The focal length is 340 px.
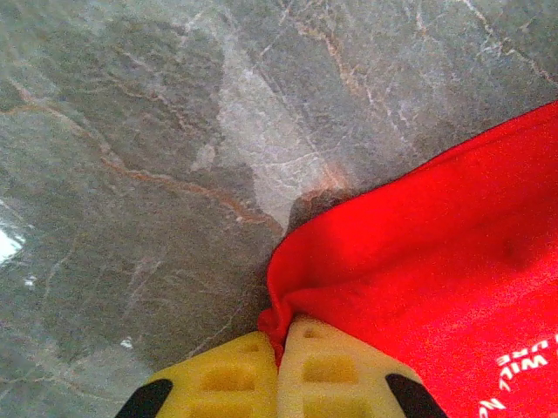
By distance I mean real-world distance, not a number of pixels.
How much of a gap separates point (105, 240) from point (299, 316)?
51 millimetres

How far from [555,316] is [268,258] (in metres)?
0.103

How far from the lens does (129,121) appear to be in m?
0.067

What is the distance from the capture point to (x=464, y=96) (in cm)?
9.1

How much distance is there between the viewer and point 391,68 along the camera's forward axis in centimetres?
8.2

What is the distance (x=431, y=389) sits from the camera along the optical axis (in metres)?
0.108

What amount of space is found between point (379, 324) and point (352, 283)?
0.043 feet

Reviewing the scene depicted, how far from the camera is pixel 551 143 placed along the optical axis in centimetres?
9.9

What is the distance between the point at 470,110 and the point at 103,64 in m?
0.091

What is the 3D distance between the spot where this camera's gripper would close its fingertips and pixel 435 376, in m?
0.054

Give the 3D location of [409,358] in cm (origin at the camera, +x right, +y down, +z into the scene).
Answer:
(3.8, 4.2, 9.7)

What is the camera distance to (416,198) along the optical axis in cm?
9.1

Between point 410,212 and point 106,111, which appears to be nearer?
point 106,111

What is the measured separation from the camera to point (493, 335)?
110mm

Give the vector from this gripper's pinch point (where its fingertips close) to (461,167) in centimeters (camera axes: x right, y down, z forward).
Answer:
(5.0, -4.6, 0.0)

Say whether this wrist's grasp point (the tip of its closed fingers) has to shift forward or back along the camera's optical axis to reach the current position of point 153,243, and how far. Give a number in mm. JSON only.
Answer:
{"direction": "back", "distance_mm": 17}

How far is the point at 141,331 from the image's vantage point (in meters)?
0.082

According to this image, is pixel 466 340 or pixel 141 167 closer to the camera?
pixel 141 167

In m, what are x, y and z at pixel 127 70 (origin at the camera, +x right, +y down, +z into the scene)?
(-0.028, -0.026, 0.064)

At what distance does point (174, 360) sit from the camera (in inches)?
3.46

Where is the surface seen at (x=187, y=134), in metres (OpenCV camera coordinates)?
(-0.018, -0.016, 0.071)

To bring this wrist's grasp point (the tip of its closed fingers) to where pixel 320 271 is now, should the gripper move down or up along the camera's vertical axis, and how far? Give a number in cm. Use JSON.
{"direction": "up", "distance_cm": 1.9}

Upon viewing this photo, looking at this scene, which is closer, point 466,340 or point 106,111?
point 106,111

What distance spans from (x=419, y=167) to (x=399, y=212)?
0.57 inches

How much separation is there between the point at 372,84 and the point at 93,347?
0.091 metres
